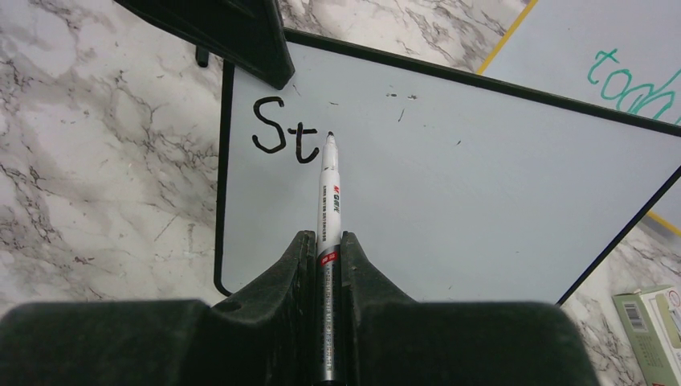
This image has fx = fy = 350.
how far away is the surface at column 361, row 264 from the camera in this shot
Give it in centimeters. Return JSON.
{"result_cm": 10.3}
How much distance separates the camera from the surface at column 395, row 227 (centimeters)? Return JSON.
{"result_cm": 25.4}
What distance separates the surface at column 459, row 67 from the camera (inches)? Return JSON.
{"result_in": 17.8}
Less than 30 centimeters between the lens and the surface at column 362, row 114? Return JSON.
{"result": true}
